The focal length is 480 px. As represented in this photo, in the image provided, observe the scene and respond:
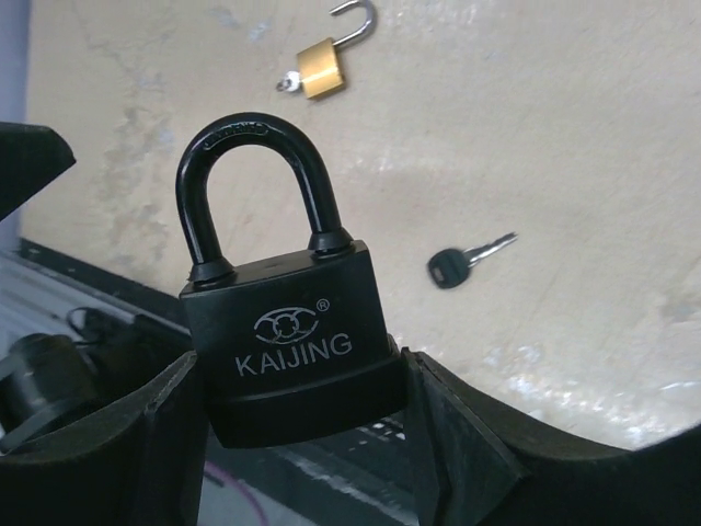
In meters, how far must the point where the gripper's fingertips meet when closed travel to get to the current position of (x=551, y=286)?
0.22

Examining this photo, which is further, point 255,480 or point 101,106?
point 101,106

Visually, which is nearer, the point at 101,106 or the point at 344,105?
the point at 344,105

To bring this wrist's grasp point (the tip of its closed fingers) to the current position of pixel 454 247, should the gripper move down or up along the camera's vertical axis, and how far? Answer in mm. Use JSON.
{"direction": "up", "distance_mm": 39}

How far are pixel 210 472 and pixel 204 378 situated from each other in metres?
0.38

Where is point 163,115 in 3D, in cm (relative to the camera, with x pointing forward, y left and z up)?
(44.3, 17.9, 14.1)

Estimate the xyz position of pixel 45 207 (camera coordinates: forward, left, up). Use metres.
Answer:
(0.533, 0.360, 0.065)

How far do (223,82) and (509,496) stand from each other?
41.5 centimetres

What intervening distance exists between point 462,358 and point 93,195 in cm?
41.3

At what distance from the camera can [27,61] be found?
554mm

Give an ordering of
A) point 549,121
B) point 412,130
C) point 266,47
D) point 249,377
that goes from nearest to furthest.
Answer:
point 249,377, point 549,121, point 412,130, point 266,47

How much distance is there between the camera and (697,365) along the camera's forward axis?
0.945ft

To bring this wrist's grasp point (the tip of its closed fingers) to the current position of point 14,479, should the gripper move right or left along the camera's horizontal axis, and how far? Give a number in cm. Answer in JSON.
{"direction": "left", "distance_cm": 1.9}

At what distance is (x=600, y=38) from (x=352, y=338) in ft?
0.89

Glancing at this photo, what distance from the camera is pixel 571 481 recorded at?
0.169 feet

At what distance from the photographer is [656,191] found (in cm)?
28.9

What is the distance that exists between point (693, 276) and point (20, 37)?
0.70 meters

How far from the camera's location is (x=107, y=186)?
19.04 inches

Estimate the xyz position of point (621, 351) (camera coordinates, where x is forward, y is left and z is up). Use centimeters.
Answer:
(30.3, -16.6, -5.4)

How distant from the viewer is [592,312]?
30.8 cm

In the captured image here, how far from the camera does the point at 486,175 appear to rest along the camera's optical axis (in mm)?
328

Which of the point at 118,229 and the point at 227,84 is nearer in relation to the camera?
the point at 227,84

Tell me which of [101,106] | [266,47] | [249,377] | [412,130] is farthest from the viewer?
[101,106]

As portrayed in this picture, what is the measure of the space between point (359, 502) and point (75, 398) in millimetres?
237

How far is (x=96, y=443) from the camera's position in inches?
2.70

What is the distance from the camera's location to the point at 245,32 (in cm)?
39.7

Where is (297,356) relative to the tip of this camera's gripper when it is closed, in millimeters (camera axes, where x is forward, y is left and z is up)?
(-25, 1, 4)
